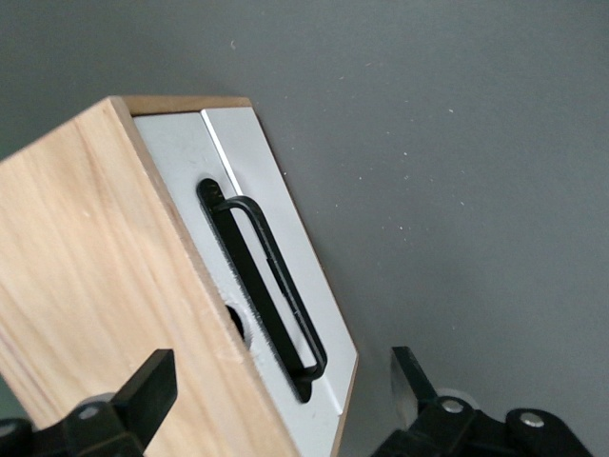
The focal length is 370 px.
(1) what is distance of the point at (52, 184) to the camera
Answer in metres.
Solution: approx. 0.250 metres
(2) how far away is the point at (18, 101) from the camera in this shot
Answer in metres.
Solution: approx. 0.495 metres
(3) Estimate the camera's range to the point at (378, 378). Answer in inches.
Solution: approx. 19.0 inches
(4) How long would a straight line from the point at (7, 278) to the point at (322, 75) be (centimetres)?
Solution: approx. 33.8 centimetres
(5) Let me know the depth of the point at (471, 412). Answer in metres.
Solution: approx. 0.102 metres
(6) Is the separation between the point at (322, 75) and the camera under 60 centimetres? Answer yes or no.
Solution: yes
